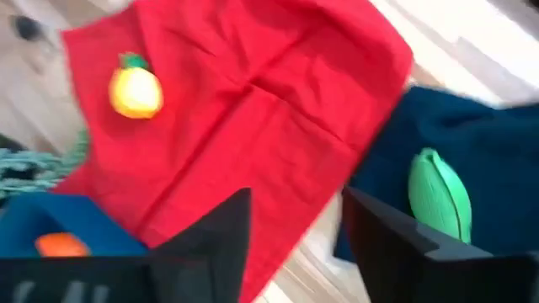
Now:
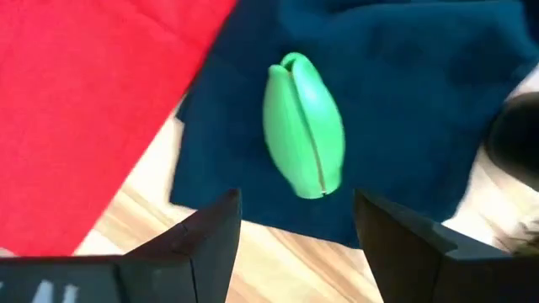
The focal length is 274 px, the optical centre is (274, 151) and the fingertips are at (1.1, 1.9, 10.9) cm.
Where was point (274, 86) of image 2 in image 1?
[418, 169]
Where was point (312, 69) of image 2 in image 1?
[443, 159]
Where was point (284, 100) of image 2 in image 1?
[429, 178]
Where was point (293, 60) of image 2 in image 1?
[431, 154]
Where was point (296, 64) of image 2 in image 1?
[435, 156]
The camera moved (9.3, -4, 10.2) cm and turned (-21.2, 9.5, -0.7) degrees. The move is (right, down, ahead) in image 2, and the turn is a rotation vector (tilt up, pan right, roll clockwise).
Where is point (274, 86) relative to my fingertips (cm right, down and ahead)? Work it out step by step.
Same point in image 1: (418, 169)
Lens distortion: small
Without the rotation = (418, 169) rotated by (21.2, -9.5, 0.7) degrees = (369, 69)
Disparity in x = 369 − 274 = 95 px
Pixels from centre = 369 − 274 = 95 px
Depth = (focal length × move right − pixels from centre × move ahead) ÷ disparity = (274 × 9.3 − 95 × 10.2) ÷ 95 = (2548.2 − 969) ÷ 95 = 1579.2 ÷ 95 = 16.6 cm
Right of the camera = (x − centre x) × depth ÷ focal length = (274 − 274) × 16.6 ÷ 274 = 0.0 cm
Down from the camera = (y − centre y) × depth ÷ focal length = (86 − 151) × 16.6 ÷ 274 = -3.9 cm
From the fingertips = (right, down, depth) − fingertips = (0.0, -3.9, 16.6) − (1.1, 1.9, 10.9) = (-1.1, -5.8, 5.7) cm
Would the fingertips close on that exact spot? no
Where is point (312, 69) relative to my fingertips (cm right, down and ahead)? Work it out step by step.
Same point in image 1: (443, 159)
Lens distortion: small
Without the rotation = (443, 159) rotated by (21.2, -9.5, 0.7) degrees = (393, 59)
Disparity in x = 393 − 312 = 81 px
Pixels from centre = 393 − 274 = 119 px
Depth = (focal length × move right − pixels from centre × move ahead) ÷ disparity = (274 × 9.3 − 119 × 10.2) ÷ 81 = (2548.2 − 1213.8) ÷ 81 = 1334.4 ÷ 81 = 16.5 cm
Right of the camera = (x − centre x) × depth ÷ focal length = (312 − 274) × 16.5 ÷ 274 = 2.3 cm
Down from the camera = (y − centre y) × depth ÷ focal length = (69 − 151) × 16.5 ÷ 274 = -4.9 cm
From the fingertips = (right, down, depth) − fingertips = (2.3, -4.9, 16.5) − (1.1, 1.9, 10.9) = (1.2, -6.8, 5.6) cm
Would the fingertips close on that exact spot? no
